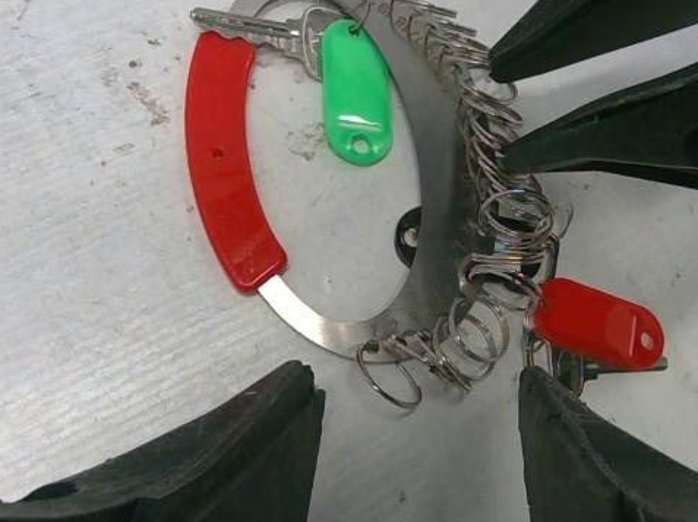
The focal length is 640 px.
Input: Which one are the fingertips closer to: the green key at pixel (351, 62) or the red key at pixel (588, 323)?
Output: The red key
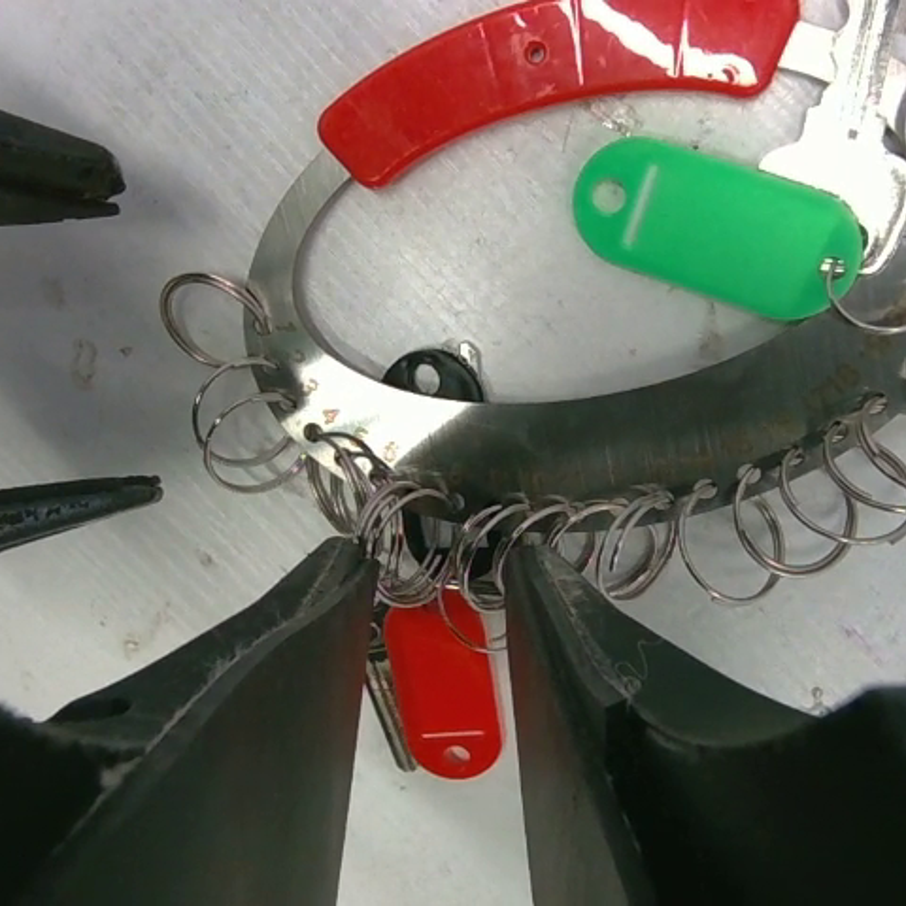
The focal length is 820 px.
Input: Which one are the fingertips closer to: the red key at pixel (448, 703) or the green key at pixel (693, 218)?
Output: The red key
